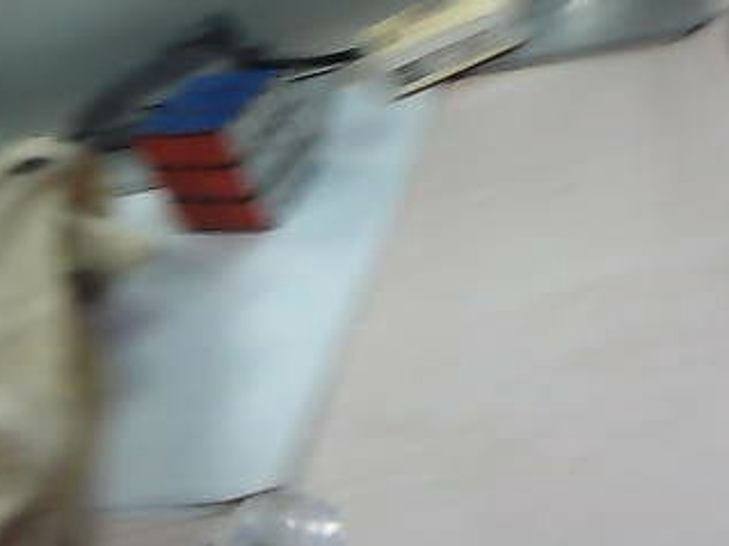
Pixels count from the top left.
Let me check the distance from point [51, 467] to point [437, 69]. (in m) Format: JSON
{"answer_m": 0.302}
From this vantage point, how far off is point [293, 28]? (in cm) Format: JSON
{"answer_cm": 61.1}
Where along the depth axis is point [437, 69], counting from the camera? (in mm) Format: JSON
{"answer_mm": 534}
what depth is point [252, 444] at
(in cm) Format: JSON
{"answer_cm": 36.9}
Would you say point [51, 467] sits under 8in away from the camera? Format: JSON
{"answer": false}
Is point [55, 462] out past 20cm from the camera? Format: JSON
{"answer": true}
